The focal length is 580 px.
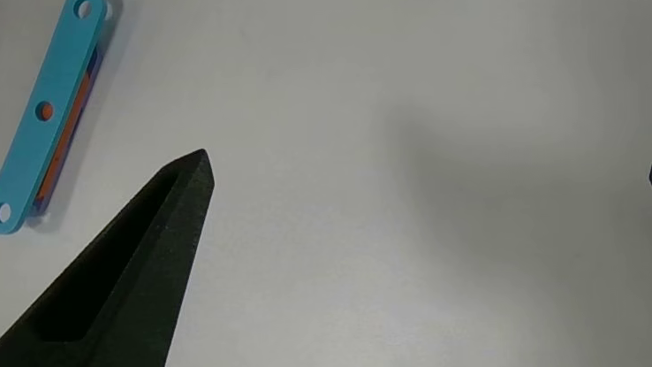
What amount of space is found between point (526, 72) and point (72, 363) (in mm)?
202

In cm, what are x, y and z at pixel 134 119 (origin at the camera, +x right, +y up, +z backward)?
(-8.7, 2.9, -27.6)

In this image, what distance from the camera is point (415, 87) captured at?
24.0cm

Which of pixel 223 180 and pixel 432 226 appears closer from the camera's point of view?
pixel 432 226

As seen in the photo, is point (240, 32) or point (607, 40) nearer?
point (607, 40)

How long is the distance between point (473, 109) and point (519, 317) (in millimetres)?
86

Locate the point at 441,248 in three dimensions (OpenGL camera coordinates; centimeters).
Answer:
(4.7, -2.7, -23.1)

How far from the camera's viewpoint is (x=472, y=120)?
0.232 meters

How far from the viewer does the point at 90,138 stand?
0.282m

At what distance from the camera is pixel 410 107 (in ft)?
0.787

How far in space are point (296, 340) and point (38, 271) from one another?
131 mm

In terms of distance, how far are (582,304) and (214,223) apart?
0.159 m

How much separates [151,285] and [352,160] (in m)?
0.157

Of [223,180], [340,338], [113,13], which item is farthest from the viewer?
[113,13]

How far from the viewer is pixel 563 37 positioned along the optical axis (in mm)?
225

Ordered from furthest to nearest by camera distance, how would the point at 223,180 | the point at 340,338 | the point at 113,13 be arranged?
the point at 113,13 → the point at 223,180 → the point at 340,338

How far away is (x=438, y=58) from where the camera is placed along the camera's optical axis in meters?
0.238

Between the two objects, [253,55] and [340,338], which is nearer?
[340,338]

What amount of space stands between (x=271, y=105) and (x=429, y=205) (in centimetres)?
8.2

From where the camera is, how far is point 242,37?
0.866 ft

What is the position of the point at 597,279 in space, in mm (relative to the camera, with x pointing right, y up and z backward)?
(106, -37, -213)

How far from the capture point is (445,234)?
0.231 metres

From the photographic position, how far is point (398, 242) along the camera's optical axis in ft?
0.776
